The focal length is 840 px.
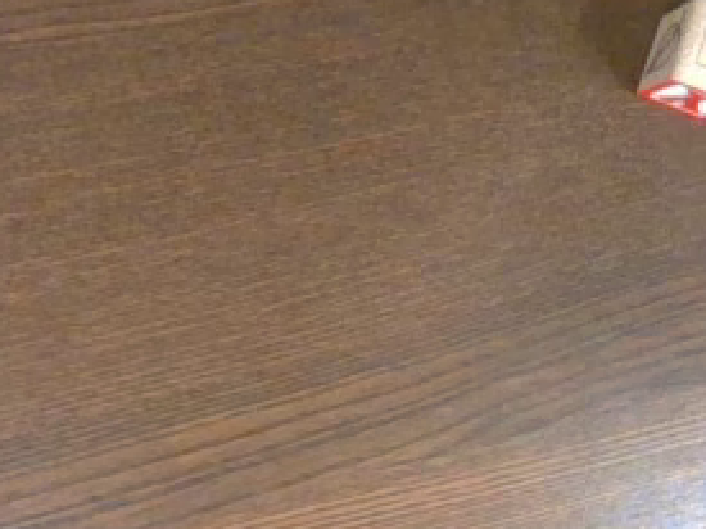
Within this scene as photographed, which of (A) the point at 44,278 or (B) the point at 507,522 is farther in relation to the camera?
(B) the point at 507,522

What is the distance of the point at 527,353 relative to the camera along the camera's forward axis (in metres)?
0.307

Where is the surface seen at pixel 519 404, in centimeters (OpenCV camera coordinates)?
(6.1, 5.1, 30.7)

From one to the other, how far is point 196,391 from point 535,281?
128mm

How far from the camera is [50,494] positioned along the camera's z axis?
28.7 cm

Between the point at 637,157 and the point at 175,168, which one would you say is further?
the point at 637,157

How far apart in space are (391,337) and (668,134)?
129mm

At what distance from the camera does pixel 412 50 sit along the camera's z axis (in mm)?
299

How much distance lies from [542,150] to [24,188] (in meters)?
0.185

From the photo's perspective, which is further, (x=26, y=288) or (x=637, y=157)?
(x=637, y=157)

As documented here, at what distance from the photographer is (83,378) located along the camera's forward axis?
28.8 centimetres

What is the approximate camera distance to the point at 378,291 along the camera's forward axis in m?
0.300

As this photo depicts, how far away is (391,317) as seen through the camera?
0.300 meters

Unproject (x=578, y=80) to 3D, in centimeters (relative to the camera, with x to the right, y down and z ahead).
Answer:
(8.4, -6.8, 30.7)

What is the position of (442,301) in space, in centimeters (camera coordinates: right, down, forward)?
(3.2, 1.3, 30.3)

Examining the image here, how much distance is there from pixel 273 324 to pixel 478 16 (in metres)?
0.134

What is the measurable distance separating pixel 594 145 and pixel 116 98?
174mm

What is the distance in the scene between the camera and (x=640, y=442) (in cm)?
31.3

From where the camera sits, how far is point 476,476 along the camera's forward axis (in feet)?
1.002

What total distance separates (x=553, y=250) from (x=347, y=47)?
105 mm

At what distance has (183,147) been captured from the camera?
29.0 cm
